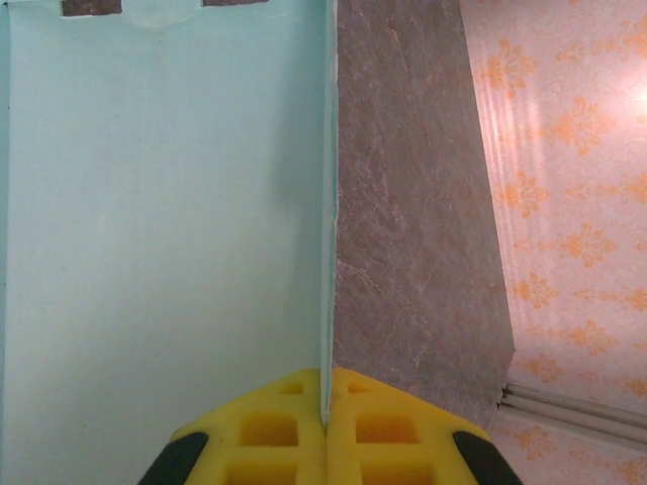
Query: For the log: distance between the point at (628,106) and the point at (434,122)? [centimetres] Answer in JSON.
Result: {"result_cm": 18.8}
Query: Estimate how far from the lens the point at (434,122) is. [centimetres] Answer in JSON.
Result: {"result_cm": 35.5}
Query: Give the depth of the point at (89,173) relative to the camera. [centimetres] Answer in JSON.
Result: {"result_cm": 13.7}
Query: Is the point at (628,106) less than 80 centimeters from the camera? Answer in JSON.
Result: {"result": true}
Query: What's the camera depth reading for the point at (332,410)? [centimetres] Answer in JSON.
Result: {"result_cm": 7.0}
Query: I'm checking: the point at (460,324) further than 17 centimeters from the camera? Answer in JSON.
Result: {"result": true}
